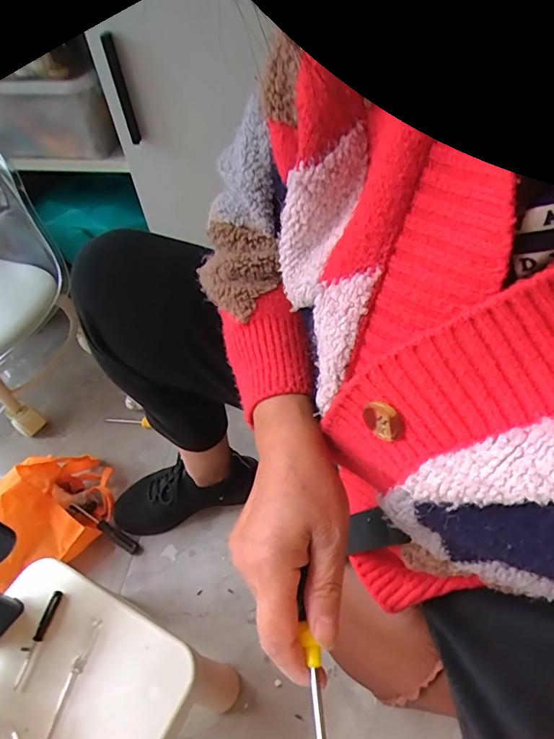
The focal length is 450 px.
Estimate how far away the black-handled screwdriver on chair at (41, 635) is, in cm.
45.8
